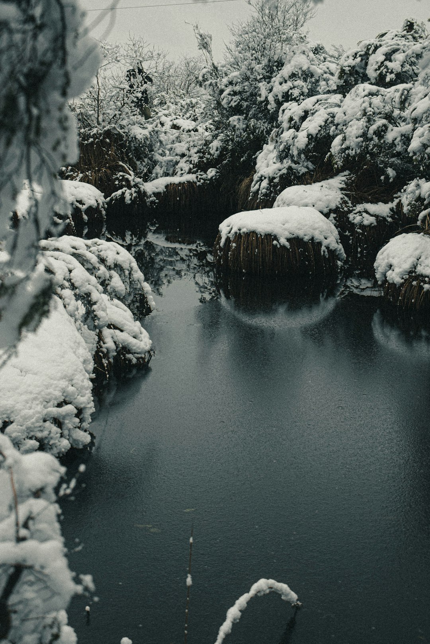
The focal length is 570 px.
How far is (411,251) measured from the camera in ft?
23.4

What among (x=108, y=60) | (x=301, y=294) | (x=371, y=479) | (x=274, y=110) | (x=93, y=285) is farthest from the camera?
(x=108, y=60)

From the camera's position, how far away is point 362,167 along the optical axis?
9.95 meters

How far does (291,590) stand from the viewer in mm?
2773

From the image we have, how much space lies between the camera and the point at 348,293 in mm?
7984

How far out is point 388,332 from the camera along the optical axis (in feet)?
21.3

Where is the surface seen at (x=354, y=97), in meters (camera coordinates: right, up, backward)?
(2.26, 3.63, -9.21)

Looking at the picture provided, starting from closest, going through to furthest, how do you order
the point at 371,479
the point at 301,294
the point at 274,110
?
the point at 371,479, the point at 301,294, the point at 274,110

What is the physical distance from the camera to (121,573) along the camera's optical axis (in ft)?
9.68

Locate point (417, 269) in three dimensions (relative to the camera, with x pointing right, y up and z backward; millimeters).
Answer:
(2485, 644, -7008)

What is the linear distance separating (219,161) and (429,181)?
801 centimetres

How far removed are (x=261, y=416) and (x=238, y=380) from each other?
0.71 metres

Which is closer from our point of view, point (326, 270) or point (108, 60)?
point (326, 270)

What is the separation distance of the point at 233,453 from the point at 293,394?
3.68ft

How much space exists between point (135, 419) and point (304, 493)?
1534 millimetres

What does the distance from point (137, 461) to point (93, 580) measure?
1.11 m

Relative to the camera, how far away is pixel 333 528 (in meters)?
3.31

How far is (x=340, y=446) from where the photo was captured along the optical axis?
417 centimetres

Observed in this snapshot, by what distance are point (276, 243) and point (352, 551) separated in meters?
5.83

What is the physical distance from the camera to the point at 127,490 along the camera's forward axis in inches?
144

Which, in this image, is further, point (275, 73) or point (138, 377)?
point (275, 73)

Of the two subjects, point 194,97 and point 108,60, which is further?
point 194,97

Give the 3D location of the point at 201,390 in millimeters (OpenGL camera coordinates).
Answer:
(-118, -604, -5039)
